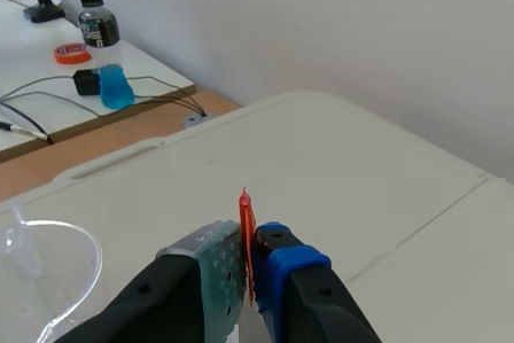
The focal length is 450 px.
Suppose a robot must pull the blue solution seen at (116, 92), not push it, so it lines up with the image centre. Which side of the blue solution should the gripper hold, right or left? right
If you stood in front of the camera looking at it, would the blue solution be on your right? yes
